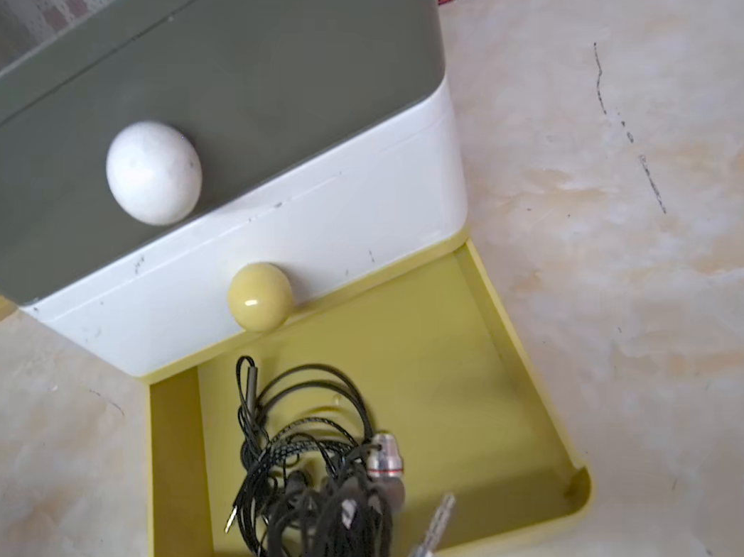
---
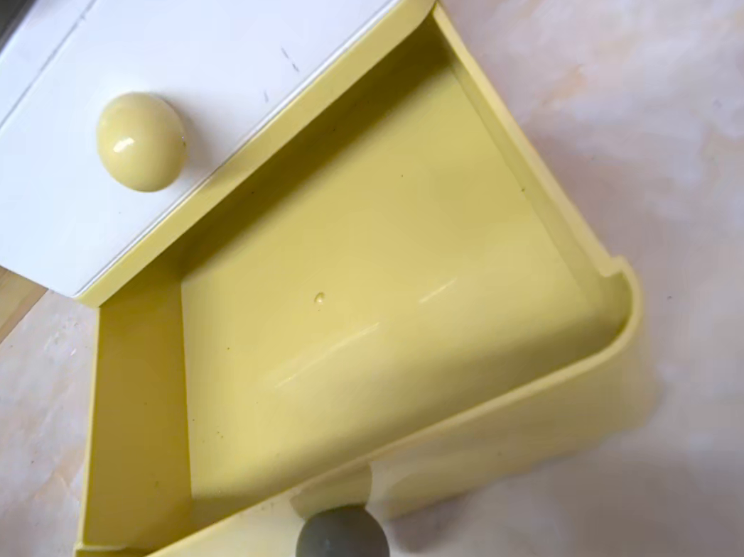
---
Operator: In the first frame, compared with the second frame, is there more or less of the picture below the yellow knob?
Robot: less
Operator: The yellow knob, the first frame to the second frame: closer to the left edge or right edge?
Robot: left edge
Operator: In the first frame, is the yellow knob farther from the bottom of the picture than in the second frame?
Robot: no
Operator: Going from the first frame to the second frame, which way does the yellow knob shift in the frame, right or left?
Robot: left
